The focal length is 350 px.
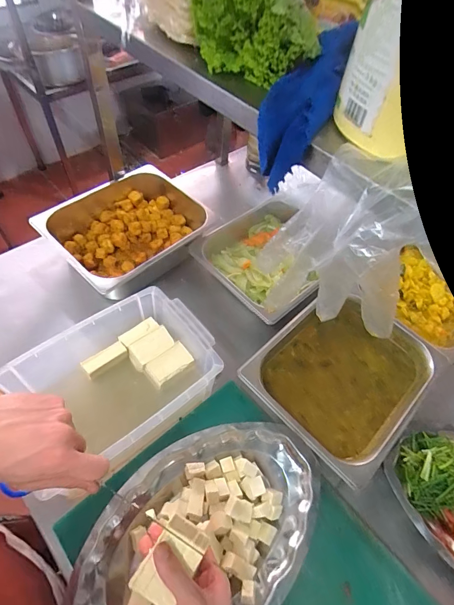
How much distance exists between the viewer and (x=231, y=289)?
0.777m

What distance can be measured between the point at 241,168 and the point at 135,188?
410mm

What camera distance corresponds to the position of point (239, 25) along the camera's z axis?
446mm

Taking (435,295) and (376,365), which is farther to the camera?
(435,295)

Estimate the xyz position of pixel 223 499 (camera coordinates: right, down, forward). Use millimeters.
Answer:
(-5, 298, 522)

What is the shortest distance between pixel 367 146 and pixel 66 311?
67.6cm

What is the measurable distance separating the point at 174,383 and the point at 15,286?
45.7 centimetres

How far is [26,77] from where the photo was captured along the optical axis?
2160 mm

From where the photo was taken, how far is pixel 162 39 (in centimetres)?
52.0

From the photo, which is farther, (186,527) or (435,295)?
(435,295)

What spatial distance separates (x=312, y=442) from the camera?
578mm

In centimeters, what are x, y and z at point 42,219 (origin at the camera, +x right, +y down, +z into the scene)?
(-41.8, -18.7, 78.0)

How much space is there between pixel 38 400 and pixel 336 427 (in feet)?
1.648

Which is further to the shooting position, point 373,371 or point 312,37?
point 373,371

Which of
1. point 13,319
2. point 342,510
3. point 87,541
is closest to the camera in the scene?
point 87,541

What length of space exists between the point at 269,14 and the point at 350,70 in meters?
0.127

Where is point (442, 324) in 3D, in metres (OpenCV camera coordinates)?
(0.521, 0.054, 0.835)

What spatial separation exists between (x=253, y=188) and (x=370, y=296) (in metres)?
0.844

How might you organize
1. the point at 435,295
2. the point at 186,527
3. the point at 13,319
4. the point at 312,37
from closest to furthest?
the point at 186,527, the point at 312,37, the point at 13,319, the point at 435,295

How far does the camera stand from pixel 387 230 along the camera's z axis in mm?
336

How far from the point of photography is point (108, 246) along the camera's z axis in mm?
862

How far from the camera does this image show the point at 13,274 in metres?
0.828

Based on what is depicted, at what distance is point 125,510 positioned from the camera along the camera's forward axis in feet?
1.657
